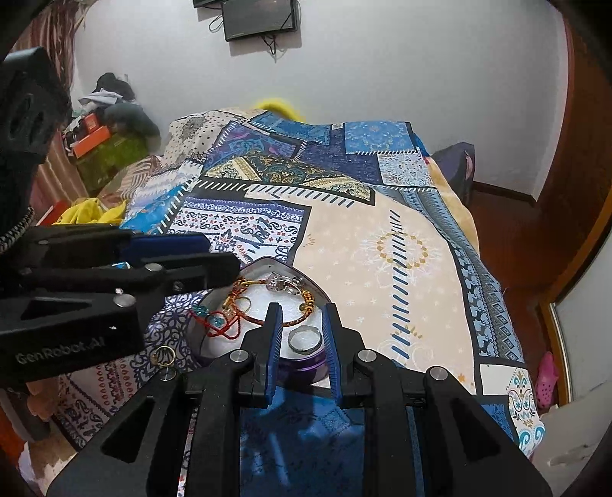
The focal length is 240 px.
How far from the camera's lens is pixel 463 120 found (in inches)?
39.64

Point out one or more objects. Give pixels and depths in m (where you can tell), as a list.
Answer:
- plain silver ring [304, 341]
- patchwork-print bedspread [383, 245]: 0.228 m
- shallow heart-shaped jewelry box [291, 377]: 0.130 m
- thin gold ring [163, 356]

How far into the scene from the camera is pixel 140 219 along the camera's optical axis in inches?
10.72

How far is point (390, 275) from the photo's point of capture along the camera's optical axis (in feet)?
0.653

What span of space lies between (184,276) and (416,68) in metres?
1.463

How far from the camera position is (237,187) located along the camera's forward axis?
29.5cm

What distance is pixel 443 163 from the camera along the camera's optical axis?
1.072 meters

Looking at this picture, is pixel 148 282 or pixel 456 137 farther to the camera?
pixel 456 137

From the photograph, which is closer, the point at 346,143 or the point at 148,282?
the point at 148,282

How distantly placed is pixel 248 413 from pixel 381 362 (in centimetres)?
10.2

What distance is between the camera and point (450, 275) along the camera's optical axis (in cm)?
19.2

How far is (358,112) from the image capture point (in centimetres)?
115.9

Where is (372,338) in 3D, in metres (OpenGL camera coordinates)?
(0.053, -0.062, -0.156)

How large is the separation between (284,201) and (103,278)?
23.1cm

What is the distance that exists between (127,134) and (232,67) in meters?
0.868

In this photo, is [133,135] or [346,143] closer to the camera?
[346,143]

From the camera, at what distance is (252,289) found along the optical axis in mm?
185

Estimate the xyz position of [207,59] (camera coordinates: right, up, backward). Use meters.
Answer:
(-0.550, 1.170, -0.989)
